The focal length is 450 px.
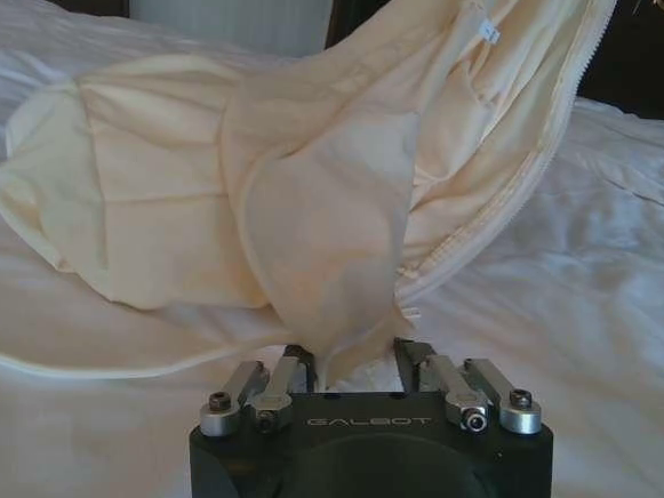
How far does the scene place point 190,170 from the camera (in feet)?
0.781

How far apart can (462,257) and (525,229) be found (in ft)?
0.504

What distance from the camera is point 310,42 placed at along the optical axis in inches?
147.00

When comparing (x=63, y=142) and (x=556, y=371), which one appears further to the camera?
(x=556, y=371)

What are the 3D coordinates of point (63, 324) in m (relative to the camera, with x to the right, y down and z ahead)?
(-0.127, 0.036, 0.210)

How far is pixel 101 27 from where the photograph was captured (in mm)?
1138

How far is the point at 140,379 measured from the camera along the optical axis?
200 millimetres

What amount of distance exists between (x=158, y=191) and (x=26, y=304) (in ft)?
0.269

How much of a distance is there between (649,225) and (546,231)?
0.664ft

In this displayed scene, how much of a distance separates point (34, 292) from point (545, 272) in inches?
14.89

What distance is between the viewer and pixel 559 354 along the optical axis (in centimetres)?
29.6

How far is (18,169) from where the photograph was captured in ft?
0.716

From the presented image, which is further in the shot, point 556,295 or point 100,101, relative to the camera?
point 556,295

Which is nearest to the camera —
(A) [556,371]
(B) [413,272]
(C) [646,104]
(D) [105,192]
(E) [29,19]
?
(D) [105,192]

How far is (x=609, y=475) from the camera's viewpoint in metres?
0.221

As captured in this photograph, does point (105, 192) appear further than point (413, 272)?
No

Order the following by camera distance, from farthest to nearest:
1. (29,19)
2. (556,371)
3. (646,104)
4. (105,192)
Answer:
1. (646,104)
2. (29,19)
3. (556,371)
4. (105,192)

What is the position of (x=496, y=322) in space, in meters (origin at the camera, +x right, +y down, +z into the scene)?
(0.113, 0.050, 0.307)

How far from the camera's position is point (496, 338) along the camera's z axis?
0.290m

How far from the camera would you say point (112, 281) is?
226mm

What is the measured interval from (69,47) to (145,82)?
63.4cm

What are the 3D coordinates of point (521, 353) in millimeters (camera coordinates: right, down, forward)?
(120, 66, 283)

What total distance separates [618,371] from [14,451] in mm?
336
